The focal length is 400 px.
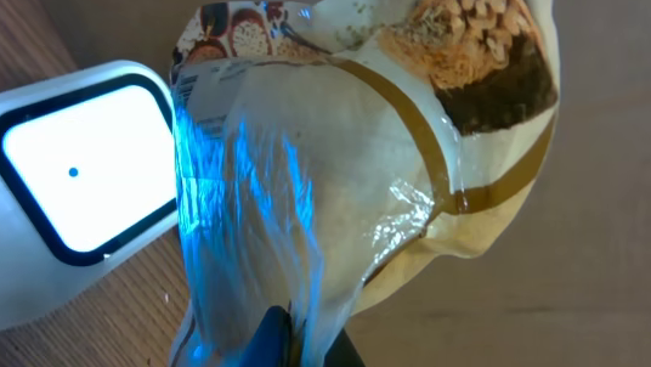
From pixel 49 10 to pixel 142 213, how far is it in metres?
0.162

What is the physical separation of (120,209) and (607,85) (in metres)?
0.247

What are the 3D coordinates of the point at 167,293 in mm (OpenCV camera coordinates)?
(-117, 81, 287)

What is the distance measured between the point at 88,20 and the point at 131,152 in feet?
0.437

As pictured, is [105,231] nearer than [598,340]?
Yes

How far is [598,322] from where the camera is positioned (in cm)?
26.3

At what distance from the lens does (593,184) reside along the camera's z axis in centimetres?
22.2

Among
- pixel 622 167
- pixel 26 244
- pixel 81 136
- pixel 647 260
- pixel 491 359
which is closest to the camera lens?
pixel 26 244

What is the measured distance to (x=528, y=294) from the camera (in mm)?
267

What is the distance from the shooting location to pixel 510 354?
295mm

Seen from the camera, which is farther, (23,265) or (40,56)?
(40,56)

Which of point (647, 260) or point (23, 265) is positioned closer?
point (23, 265)

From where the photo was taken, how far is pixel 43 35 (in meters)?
0.240

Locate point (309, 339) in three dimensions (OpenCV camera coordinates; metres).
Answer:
(-0.003, 0.029, 0.074)

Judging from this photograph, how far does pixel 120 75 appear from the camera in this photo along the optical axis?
0.196 metres

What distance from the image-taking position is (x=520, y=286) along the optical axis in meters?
0.265

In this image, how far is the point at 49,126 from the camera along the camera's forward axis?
164mm

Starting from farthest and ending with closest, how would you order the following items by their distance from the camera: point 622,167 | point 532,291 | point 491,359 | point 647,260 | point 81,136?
point 491,359, point 532,291, point 647,260, point 622,167, point 81,136

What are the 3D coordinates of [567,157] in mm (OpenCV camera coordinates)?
(132, -14, 218)

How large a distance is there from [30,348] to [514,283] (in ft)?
0.950

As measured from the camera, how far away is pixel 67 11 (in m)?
0.258

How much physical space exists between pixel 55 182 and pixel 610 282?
30.9cm

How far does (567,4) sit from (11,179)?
0.254 m
